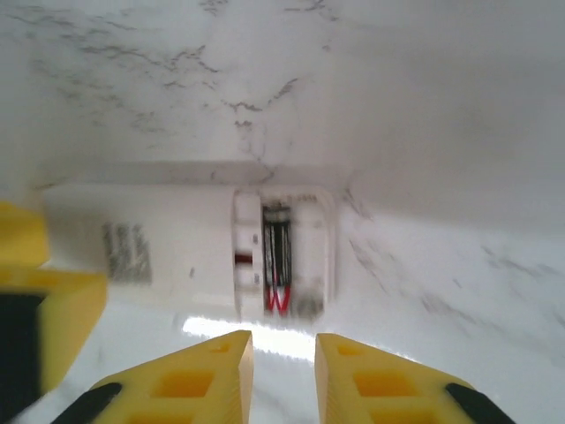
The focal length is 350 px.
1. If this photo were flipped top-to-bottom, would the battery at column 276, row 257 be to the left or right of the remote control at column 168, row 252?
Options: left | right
right
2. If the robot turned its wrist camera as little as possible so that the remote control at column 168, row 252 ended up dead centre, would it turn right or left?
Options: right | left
left
